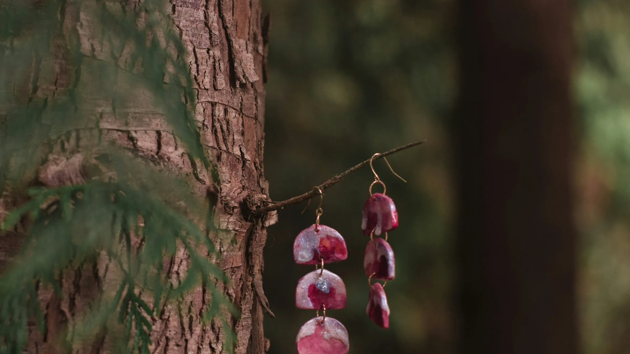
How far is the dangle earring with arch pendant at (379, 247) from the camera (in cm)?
66.0
